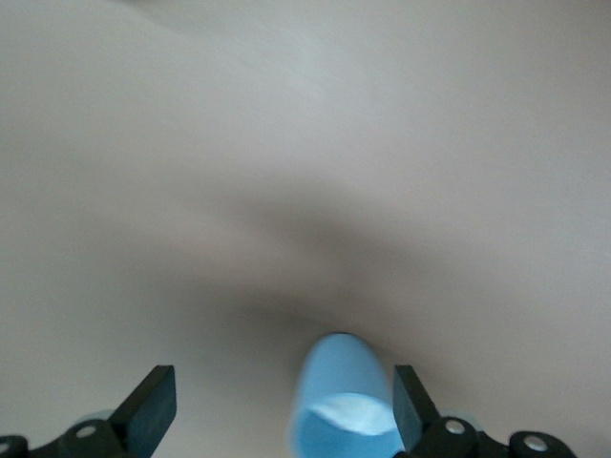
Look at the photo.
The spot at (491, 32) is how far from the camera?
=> about 28.1 centimeters
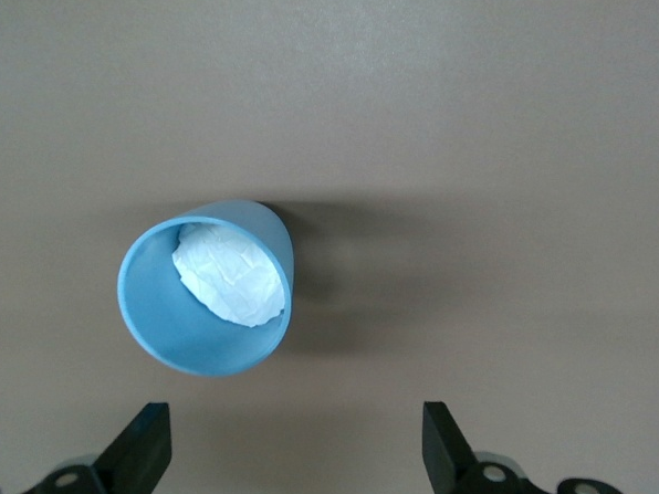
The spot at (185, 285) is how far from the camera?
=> about 25.2 centimeters
